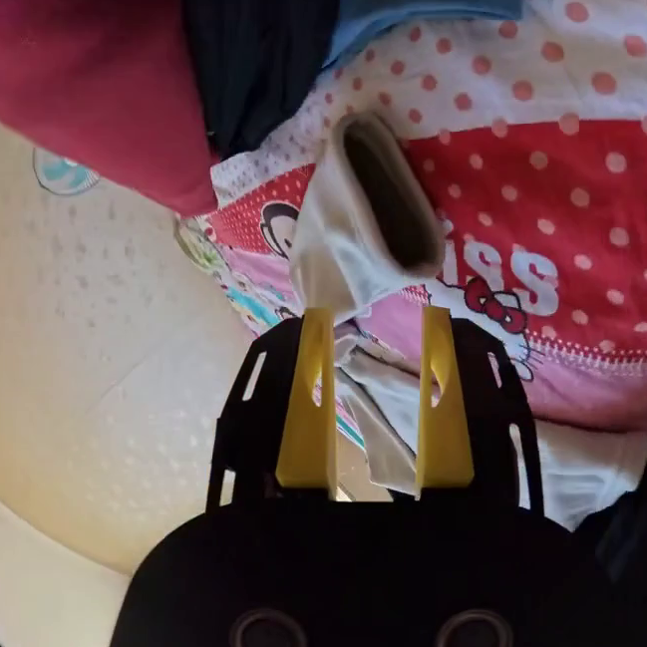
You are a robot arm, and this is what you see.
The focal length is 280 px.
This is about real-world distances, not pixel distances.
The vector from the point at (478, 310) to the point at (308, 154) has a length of 22.0 centimeters.
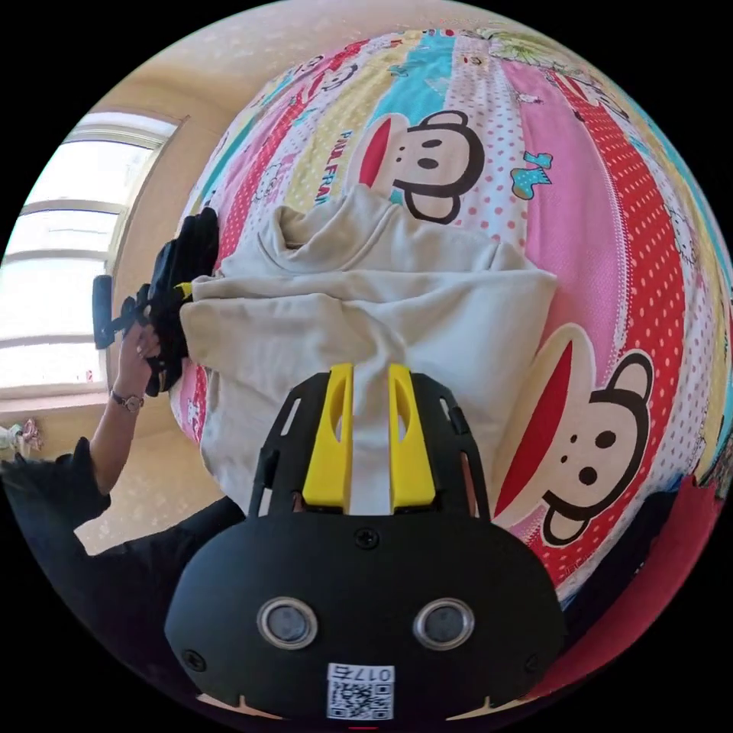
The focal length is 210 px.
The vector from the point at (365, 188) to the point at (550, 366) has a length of 28.8 centimeters.
